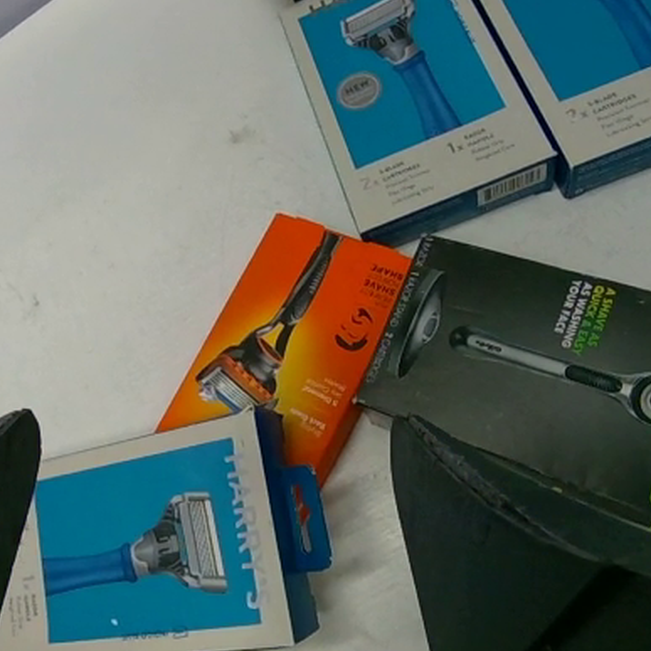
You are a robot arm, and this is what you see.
**Question:** Hauling the orange pack at (293,340) over to the light blue pack at (643,58), which side of the orange pack at (293,340) is the leading side, left or right?
**Answer:** right

**Question:** Should the gripper head right in the camera's view if it wants to get sideways closer to the black-and-lime pack at (633,399)?
**Answer:** yes

**Question:** Discarding the one that sits lower in the picture, which of the black-and-lime pack at (633,399) or the light blue pack at (643,58) is kept?
**Answer:** the light blue pack

**Question:** If a pointer landed on the orange pack at (293,340) when it was meant for the black-and-lime pack at (633,399), which direction would correct it, left or right?
**Answer:** right

**Question:** Is the claim 'the light blue pack at (643,58) is not on the left side of the photo' correct?
**Answer:** yes

